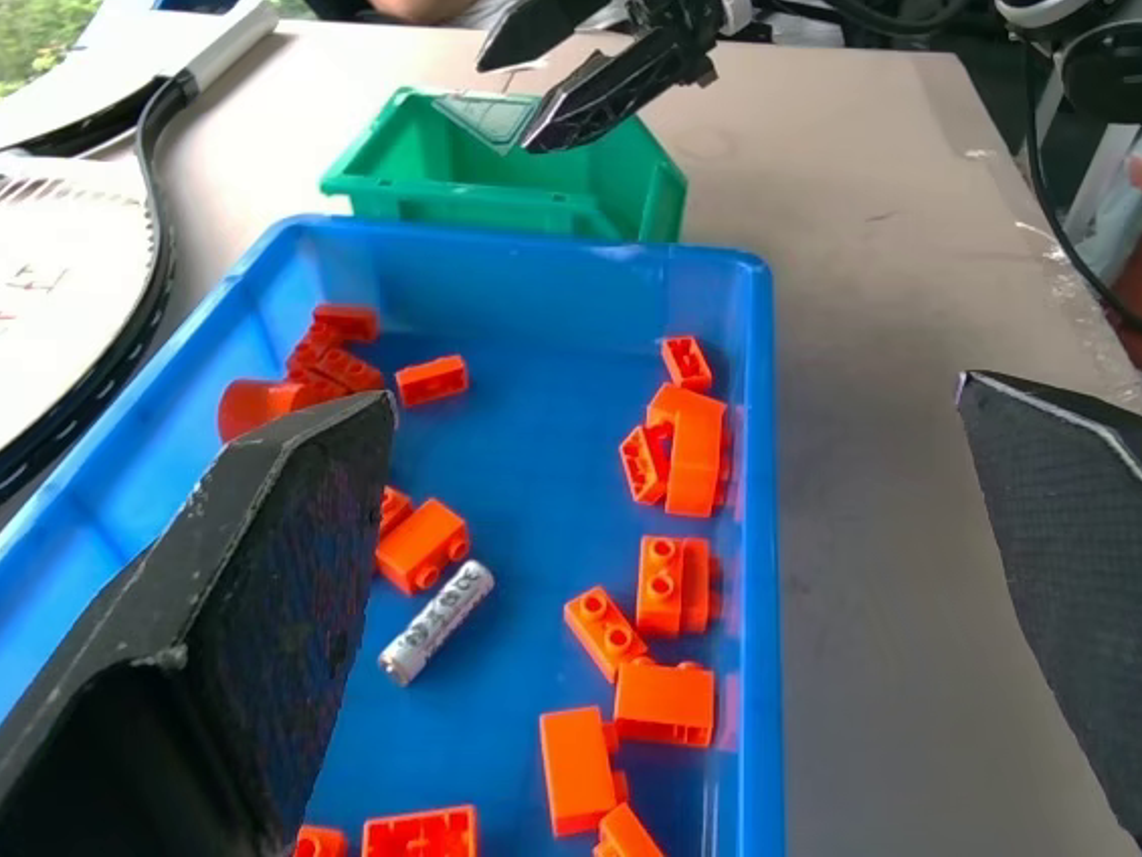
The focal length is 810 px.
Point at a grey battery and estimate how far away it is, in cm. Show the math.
Position in the image: (407, 655)
Endpoints: (389, 674), (485, 570)
Apparent span = √((485 − 389)² + (674 − 570)²) = 142 px
Physical span ≈ 4.5 cm
Distance = focal length × physical span / apparent span = 810 × 4.5 / 142 = 25.7 cm
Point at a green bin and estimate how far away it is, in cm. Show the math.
Position in the image: (429, 144)
Endpoints: (347, 149), (683, 181)
Apparent span = √((683 − 347)² + (181 − 149)²) = 338 px
Physical span ≈ 17.3 cm
Distance = focal length × physical span / apparent span = 810 × 17.3 / 338 = 41.5 cm
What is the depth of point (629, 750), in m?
0.242
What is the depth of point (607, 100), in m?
0.331
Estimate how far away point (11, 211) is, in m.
0.486
